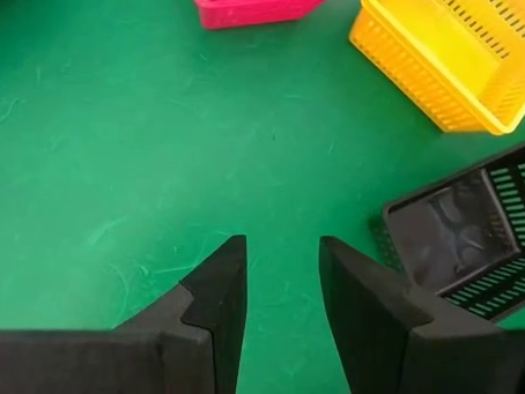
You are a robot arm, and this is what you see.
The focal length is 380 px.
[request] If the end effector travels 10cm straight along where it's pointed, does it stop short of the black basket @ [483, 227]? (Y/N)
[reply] Y.
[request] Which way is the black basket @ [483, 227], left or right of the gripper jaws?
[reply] Right.
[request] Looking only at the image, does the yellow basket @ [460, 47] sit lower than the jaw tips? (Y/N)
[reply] N.
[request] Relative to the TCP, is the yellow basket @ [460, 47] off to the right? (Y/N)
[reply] Y.
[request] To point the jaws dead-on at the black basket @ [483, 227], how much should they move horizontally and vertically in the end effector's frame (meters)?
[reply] Right by 0.205m; down by 0.094m.
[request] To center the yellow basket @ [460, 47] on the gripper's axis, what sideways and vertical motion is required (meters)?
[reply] Right by 0.190m; up by 0.062m.
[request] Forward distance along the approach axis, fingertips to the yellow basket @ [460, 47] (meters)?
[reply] ~0.282m.
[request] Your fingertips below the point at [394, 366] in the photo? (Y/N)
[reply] N.
